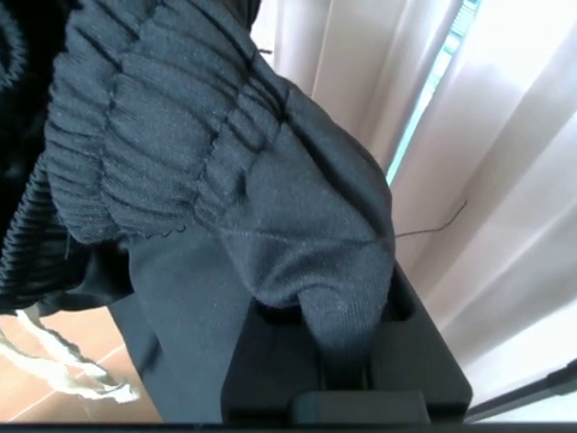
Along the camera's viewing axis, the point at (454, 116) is 64.8 centimeters out.
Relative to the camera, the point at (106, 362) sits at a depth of 118.8 centimeters.
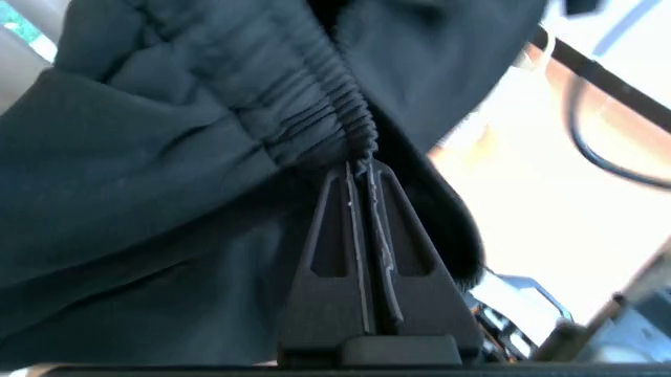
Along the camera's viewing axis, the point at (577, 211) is 125.5 centimeters out.
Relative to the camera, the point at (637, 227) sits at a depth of 122.6 centimeters.
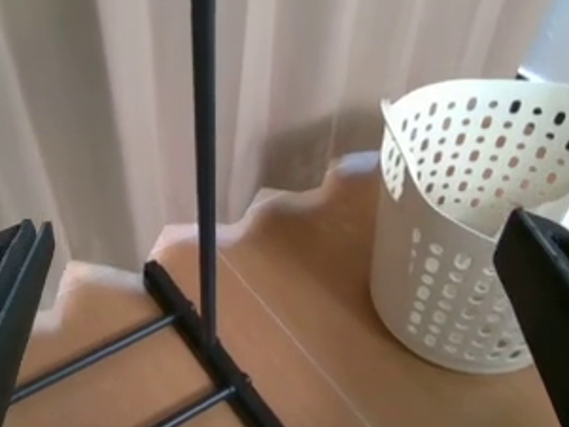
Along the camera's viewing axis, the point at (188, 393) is 92.9 centimeters out.
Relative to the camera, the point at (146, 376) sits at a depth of 94.5 centimeters.
